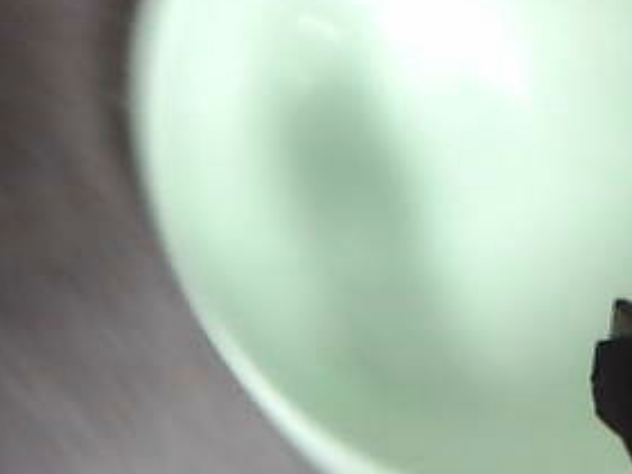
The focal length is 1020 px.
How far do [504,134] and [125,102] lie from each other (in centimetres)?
9.4

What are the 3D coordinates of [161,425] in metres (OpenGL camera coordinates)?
(-0.034, -0.041, -0.228)

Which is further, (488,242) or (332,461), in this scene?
(488,242)

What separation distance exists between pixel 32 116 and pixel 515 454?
0.13m

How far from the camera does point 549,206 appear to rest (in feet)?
0.83

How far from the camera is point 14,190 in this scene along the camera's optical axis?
0.23 meters

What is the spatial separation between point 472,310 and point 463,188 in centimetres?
3.0

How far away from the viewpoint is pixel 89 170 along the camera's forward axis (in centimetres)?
23.4

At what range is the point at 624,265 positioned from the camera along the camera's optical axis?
0.785 feet

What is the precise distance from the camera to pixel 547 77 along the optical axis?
0.838 ft

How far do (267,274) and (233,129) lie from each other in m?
0.03

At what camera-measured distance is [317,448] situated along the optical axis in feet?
0.58

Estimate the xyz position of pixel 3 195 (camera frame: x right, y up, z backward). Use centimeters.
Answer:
(-7.0, 0.9, -22.7)

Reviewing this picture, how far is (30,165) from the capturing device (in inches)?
9.05

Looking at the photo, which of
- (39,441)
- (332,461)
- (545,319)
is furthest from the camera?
(545,319)

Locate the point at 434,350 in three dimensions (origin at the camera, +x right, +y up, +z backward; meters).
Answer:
(0.027, -0.026, -0.239)

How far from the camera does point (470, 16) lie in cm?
25.4

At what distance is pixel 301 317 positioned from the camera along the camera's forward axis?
9.02 inches

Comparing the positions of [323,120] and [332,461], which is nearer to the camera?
[332,461]

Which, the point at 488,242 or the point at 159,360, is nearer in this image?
the point at 159,360

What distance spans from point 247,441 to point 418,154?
0.262 ft

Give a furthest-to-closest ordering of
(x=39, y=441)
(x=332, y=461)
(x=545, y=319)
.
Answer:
(x=545, y=319) > (x=39, y=441) > (x=332, y=461)

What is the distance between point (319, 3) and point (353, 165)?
0.04 m
